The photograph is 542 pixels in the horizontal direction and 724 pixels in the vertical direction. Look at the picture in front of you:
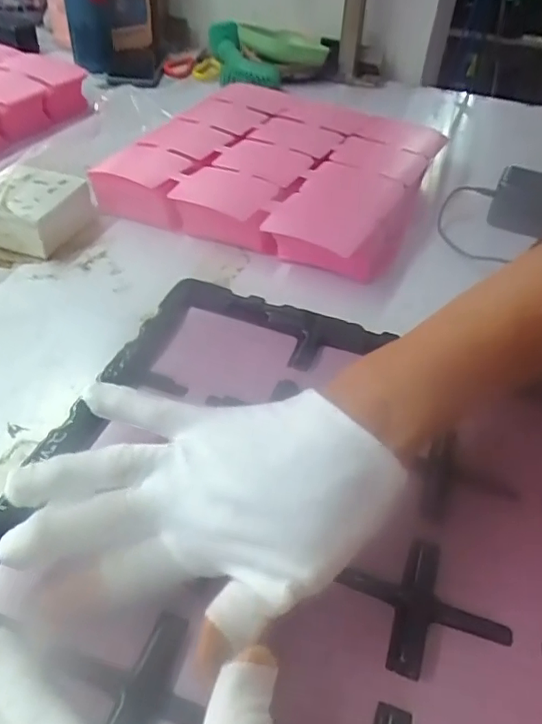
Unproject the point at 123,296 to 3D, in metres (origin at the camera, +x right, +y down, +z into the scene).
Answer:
(-0.130, -0.057, 0.481)

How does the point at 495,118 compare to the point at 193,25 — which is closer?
the point at 495,118

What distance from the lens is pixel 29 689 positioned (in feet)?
0.729

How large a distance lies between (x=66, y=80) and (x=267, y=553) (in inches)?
28.09

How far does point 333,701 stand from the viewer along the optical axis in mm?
234

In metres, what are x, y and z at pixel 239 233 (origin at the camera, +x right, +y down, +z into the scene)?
(-0.030, -0.121, 0.517)

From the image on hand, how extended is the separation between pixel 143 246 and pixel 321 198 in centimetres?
18.9

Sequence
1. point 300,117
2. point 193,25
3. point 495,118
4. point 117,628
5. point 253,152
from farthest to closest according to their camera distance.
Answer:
point 193,25 > point 495,118 > point 300,117 > point 253,152 > point 117,628

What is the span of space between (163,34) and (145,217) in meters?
0.642

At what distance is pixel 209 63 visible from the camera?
92.9cm

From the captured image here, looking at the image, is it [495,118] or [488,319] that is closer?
[488,319]

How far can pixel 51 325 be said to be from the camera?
0.451 m

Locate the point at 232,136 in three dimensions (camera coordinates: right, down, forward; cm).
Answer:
(-4.3, -25.7, 62.5)

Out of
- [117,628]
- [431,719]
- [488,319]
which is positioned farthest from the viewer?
[488,319]

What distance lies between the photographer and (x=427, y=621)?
10.32 inches

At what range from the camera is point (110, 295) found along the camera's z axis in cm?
48.2

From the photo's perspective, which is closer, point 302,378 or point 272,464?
point 272,464

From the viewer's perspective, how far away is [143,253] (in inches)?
20.56

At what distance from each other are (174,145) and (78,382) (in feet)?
1.036

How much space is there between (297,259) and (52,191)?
0.241 m

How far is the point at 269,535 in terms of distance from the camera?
0.232 metres

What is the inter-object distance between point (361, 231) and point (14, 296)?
0.352 metres

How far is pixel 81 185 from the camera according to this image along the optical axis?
52.8 cm
